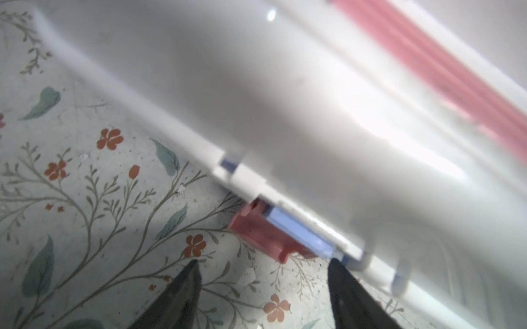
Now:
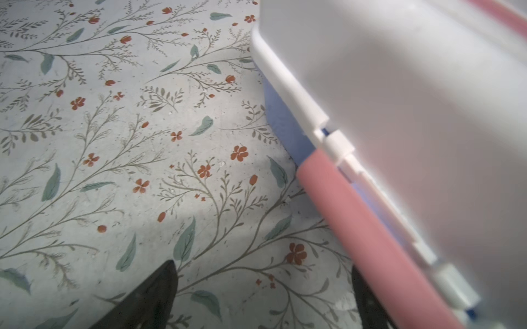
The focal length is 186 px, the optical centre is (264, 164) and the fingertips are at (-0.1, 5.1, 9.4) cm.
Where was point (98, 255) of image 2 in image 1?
out of view
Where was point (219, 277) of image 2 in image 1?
[100, 298]
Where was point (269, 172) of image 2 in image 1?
[156, 159]
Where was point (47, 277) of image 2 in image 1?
out of view
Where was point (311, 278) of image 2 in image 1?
[211, 265]
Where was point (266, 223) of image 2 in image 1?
[156, 221]
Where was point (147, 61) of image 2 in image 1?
out of view
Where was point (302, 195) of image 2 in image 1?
[199, 179]
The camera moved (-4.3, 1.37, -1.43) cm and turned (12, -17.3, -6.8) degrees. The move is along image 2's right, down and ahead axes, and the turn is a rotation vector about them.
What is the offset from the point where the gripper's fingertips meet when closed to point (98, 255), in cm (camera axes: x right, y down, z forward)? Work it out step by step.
In image 1: out of view, so can't triangulate
Depth by eye ~ 14.7 cm
Right of the camera ~ -13.2 cm
Down from the camera ~ 6.8 cm
From the fingertips = (right, down, depth) - fingertips = (-13.2, 6.8, 14.7) - (-0.1, 5.1, 9.4) = (-13.1, 1.7, 5.3) cm
Between the fingers? no
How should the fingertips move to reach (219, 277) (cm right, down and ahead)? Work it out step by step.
In image 1: (100, 298)
Lens distortion: small
Without the rotation = (100, 298) rotated by (-12, 17.3, 6.8) degrees = (149, 311)
Parallax in x = 149 - 219 = -70 px
Pixels from centre = 149 - 264 = -115 px
Depth = (focal length * move right - pixels from centre * move ahead) / parallax = (186 * (-4.3) - (-115) * (-1.43)) / (-70) = (-799.8 - 164.45) / (-70) = -964.25 / (-70) = 13.8 cm
Right of the camera ~ -3.3 cm
Down from the camera ~ 7.9 cm
From the fingertips = (right, down, depth) - fingertips = (-3.3, 7.9, 13.8) - (-0.1, 5.1, 9.4) = (-3.2, 2.8, 4.4) cm
Between the fingers? no
